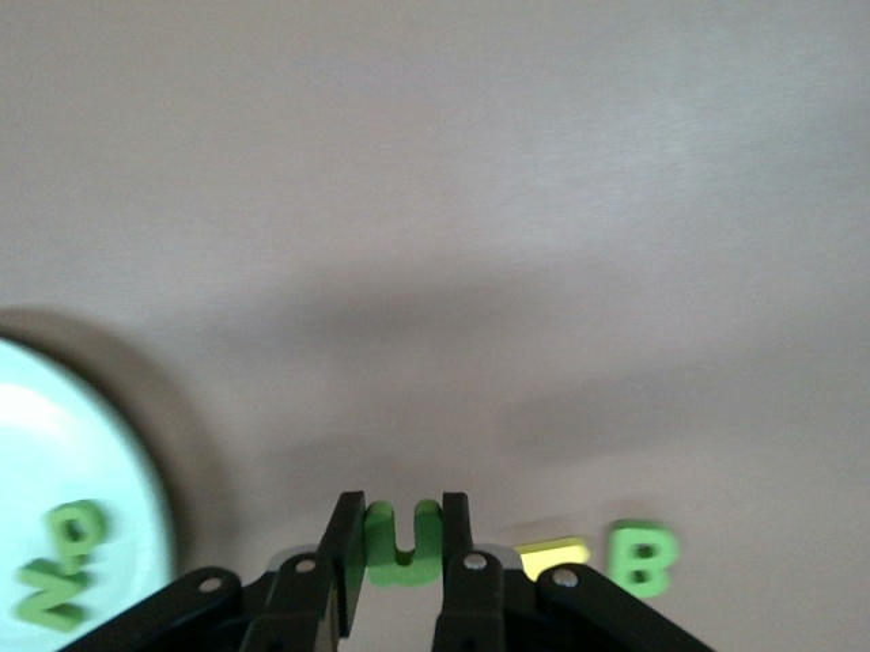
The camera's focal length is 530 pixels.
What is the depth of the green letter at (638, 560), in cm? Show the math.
Physical size ~ 2.7 cm
Endpoints: (609, 560), (674, 560)
Apparent size = 674 - 609 = 65 px
Depth = focal length * physical size / apparent size = 530 * 2.7 / 65 = 22.0 cm
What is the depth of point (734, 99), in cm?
19.0
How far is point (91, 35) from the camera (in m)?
0.211
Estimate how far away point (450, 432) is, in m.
0.223
